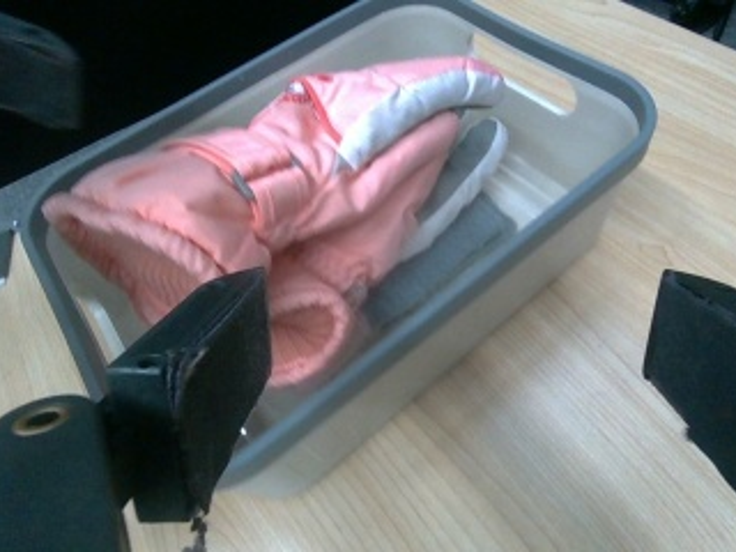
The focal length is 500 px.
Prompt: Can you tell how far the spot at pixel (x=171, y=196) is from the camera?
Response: Roughly 0.155 metres.

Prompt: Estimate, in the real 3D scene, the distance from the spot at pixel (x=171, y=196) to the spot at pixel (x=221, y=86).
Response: Just about 0.157 metres.

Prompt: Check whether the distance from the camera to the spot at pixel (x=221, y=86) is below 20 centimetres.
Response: No.

